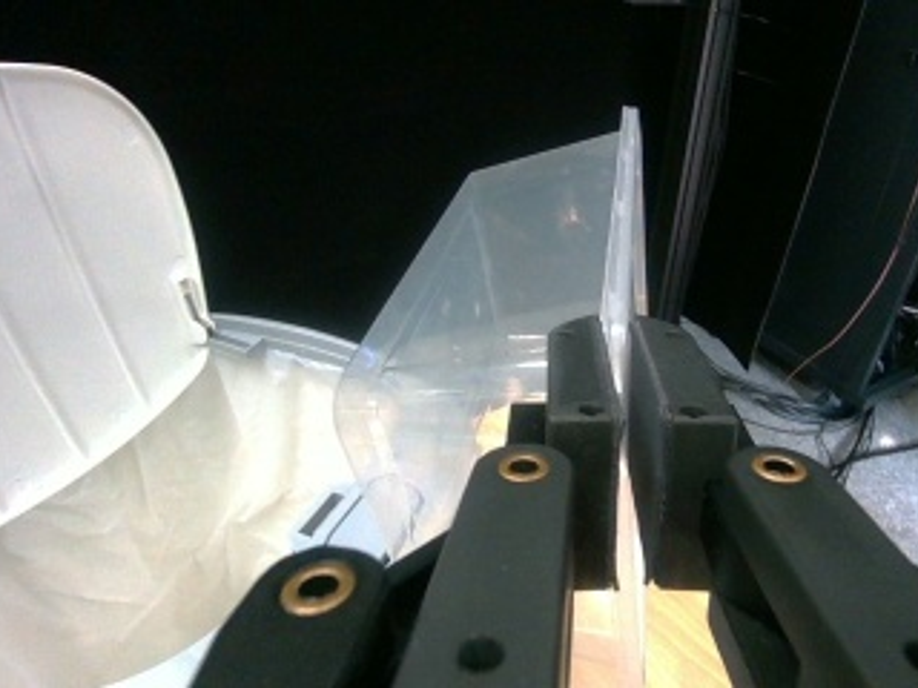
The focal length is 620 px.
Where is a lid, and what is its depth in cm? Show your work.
Location: (73, 288)
Opposite edges: (76, 73), (76, 477)
Span in the image = 477 - 73 = 404 px
Real span ~ 16.0 cm
Depth = focal length * real span / span in the image = 620 * 16.0 / 404 = 24.6 cm
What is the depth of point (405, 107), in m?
1.17
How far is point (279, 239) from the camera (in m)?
1.17
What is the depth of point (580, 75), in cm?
131.1
